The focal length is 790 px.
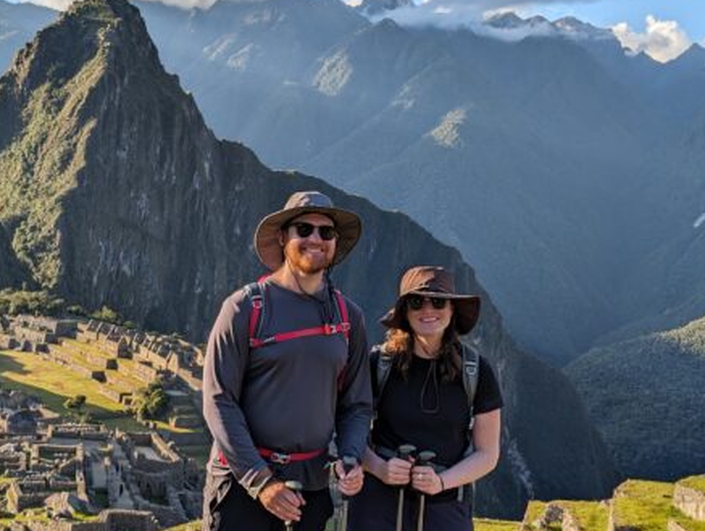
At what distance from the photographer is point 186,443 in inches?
1513

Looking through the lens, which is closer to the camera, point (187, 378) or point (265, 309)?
point (265, 309)

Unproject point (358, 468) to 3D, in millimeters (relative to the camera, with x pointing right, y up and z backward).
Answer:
(23, -1322, -5191)

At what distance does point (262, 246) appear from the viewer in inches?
219

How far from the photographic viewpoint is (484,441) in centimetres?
568

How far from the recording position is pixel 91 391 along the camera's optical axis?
44.0m

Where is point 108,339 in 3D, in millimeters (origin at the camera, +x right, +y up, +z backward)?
(-17816, -5517, -55922)

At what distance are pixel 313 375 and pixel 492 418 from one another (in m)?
1.37

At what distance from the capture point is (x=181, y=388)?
4532 centimetres

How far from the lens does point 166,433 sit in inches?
1513

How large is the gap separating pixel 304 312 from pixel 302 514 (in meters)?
1.35

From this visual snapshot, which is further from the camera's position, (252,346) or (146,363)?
(146,363)

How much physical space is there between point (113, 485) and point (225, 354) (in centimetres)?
1965

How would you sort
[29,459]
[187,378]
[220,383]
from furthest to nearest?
1. [187,378]
2. [29,459]
3. [220,383]

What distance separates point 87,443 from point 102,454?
4.69ft

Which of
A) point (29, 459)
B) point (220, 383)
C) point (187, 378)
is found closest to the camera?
point (220, 383)

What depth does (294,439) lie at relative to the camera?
5.09 m

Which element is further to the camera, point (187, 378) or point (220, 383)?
point (187, 378)

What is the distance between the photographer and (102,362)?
166 feet

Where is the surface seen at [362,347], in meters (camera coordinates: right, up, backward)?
(0.05, -0.57, -5.46)

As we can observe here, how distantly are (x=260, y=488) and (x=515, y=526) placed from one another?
21846 millimetres

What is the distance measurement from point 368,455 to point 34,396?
131 feet

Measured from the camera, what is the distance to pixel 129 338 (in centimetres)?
5759
